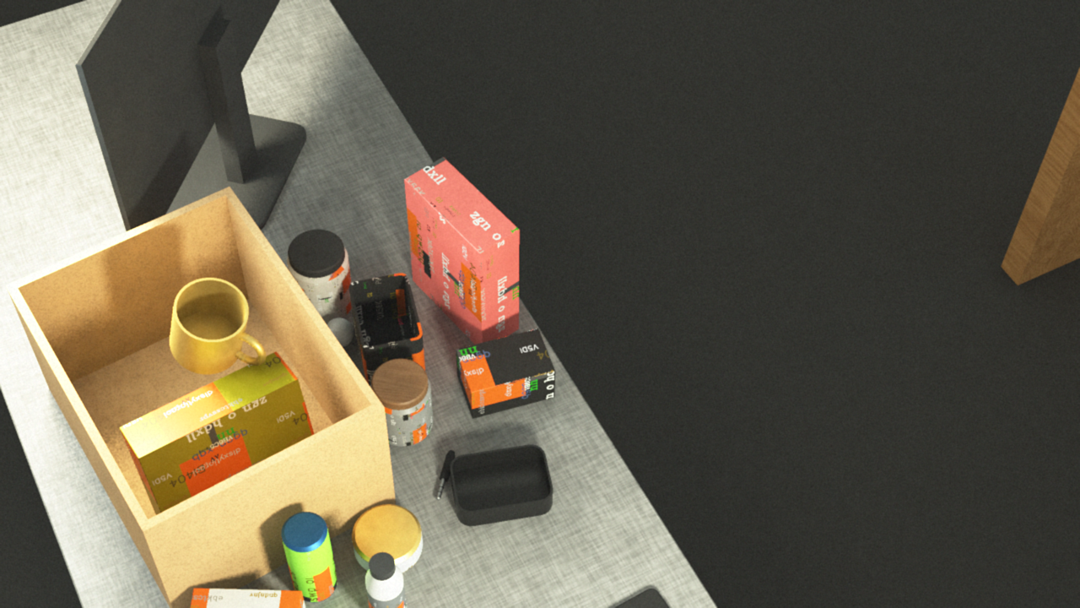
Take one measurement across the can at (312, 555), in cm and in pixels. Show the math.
Actual size: about 5.1 cm
Opposite edges: (288, 562), (331, 551)
Size in the image = sqrt((331 - 288)^2 + (562 - 551)^2) = 44 px
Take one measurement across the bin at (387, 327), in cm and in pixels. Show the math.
Actual size: about 9.2 cm
Opposite edges: (356, 335), (419, 320)
Size in the image = sqrt((419 - 356)^2 + (335 - 320)^2) = 65 px
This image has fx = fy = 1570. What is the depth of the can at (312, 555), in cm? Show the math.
Distance = focal length * actual size / size in the image = 1570 * 5.1 / 44 = 182.0 cm
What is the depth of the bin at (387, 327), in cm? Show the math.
Distance = focal length * actual size / size in the image = 1570 * 9.2 / 65 = 222.2 cm
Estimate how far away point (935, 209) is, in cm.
349.2
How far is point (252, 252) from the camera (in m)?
2.005
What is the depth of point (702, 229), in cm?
344.7
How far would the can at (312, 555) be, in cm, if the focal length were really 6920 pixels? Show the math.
Distance = focal length * actual size / size in the image = 6920 * 5.1 / 44 = 802.1 cm
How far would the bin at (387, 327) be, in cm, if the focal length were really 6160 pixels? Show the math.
Distance = focal length * actual size / size in the image = 6160 * 9.2 / 65 = 871.9 cm
